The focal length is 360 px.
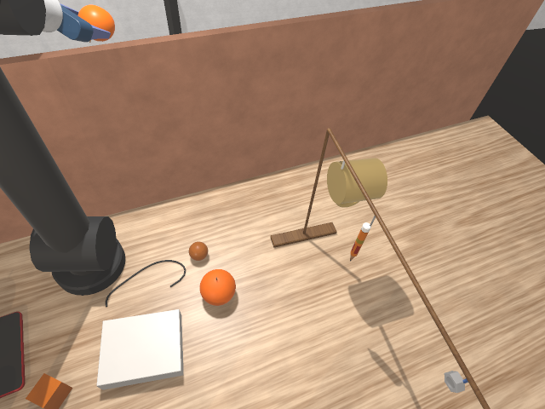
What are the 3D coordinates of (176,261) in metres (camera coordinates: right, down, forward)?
(-0.215, 0.127, 0.803)

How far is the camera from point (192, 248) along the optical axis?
784 mm

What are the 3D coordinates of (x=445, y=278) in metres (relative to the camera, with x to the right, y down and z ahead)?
(0.397, 0.169, 0.821)

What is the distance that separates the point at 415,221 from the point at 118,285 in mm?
718

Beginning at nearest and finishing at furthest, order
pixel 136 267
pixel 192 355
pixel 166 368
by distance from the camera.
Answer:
pixel 166 368
pixel 192 355
pixel 136 267

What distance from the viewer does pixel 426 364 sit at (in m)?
0.703

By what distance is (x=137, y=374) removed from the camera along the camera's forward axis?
24.81 inches

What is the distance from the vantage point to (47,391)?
1.947ft

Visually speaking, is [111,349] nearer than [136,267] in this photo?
Yes

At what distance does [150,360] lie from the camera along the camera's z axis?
64.6cm

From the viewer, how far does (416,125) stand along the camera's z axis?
3.900 ft

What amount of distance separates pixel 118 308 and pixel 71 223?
8.45 inches

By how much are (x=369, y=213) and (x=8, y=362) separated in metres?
0.822

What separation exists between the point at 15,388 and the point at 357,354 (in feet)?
2.047

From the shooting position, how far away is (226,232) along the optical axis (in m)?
0.862

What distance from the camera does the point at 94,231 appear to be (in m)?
0.673

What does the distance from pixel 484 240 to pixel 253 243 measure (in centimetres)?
57.6

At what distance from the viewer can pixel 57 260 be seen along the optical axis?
666mm

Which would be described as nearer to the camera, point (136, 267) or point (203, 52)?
point (203, 52)

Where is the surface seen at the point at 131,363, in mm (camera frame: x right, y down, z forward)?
(-252, 284, 641)

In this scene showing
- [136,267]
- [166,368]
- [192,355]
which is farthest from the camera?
[136,267]

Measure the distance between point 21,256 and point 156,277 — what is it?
30.4 centimetres
